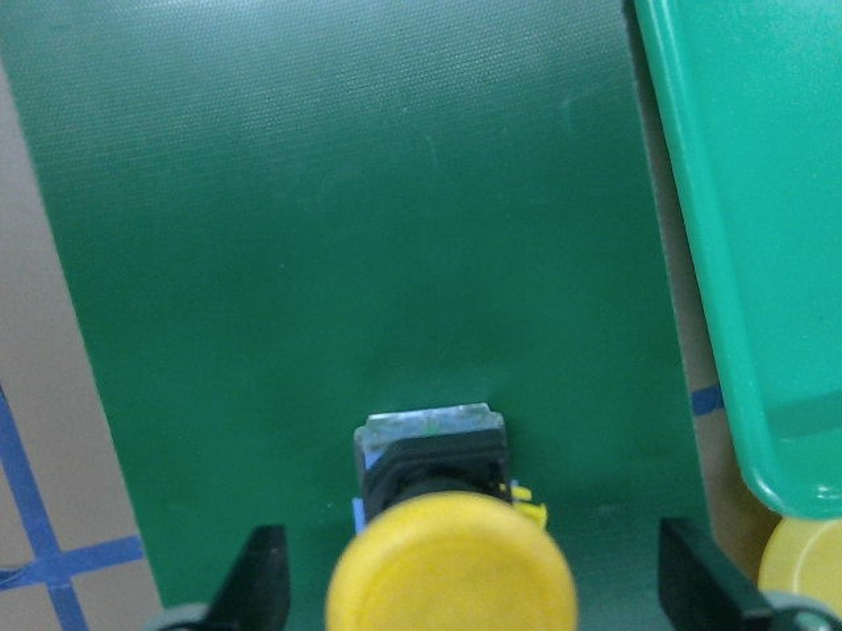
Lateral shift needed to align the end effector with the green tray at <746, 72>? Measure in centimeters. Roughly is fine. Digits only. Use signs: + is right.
+10
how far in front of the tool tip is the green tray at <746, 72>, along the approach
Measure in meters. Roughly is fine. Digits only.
0.07
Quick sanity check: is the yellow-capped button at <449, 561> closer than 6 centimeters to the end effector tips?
Yes.
